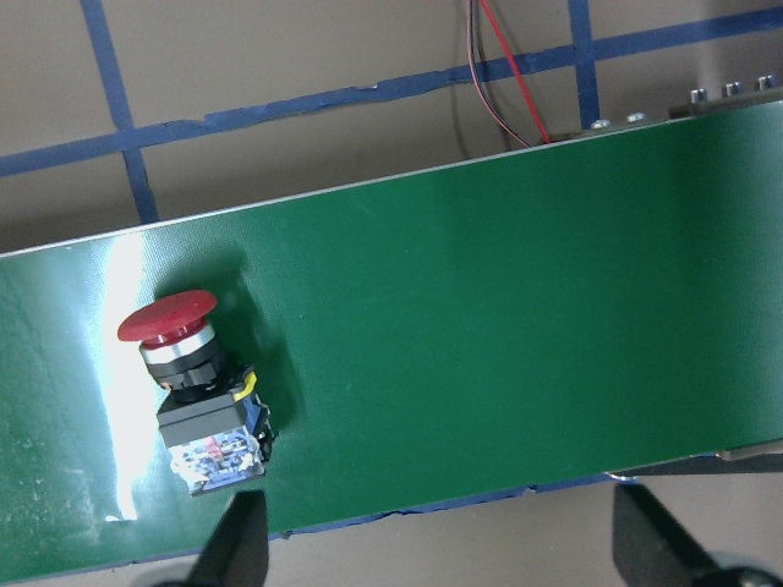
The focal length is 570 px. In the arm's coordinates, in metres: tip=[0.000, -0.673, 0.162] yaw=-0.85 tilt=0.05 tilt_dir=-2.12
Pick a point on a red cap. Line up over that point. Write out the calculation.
Red cap: at (169, 318)
Going straight down, the gripper lands at: (417, 389)
Error right in the picture ≈ -0.095 m
Error up in the picture ≈ 0.041 m
Picture right, in the arm's axes = (cos(yaw), sin(yaw)) = (cos(-0.85), sin(-0.85)) = (0.660, -0.751)
Picture up, in the arm's axes = (-sin(yaw), cos(yaw)) = (0.751, 0.660)
Move = error right × picture right + error up × picture up = -0.095 × (0.660, -0.751) + 0.041 × (0.751, 0.660) = (-0.032, 0.098) m
Target = tip + move = (0.000, -0.673) + (-0.032, 0.098) = (-0.032, -0.575) m
Distance to move = √((-0.032)² + 0.098²) = 0.103 m
Lined up before moving (within 0.02 m)? 0.103 ≥ 0.02, so no
